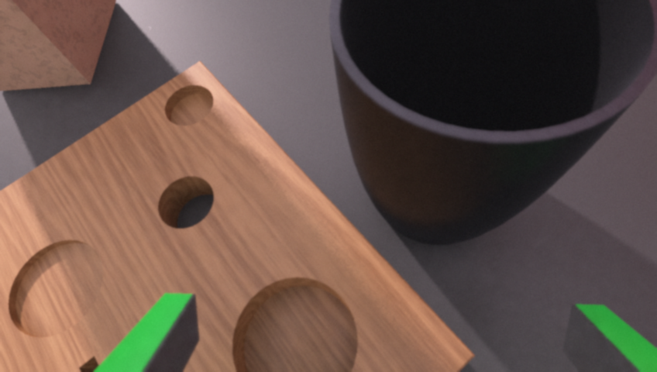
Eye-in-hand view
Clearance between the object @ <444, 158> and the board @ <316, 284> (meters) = 0.009 m
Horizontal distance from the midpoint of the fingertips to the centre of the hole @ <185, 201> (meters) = 0.081 m
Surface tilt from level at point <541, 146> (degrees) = 90 degrees
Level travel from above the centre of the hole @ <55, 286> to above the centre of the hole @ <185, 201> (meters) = 0.051 m
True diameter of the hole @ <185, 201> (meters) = 0.021 m
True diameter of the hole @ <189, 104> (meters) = 0.020 m
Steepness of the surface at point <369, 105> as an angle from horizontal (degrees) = 90 degrees
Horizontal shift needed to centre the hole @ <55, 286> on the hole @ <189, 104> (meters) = 0.081 m
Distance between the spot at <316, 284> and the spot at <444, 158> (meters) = 0.075 m
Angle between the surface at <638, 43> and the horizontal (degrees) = 90 degrees
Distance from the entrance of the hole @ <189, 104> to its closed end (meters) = 0.006 m
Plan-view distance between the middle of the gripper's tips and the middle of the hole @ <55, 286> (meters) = 0.109 m
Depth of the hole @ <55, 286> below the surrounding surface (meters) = 0.003 m
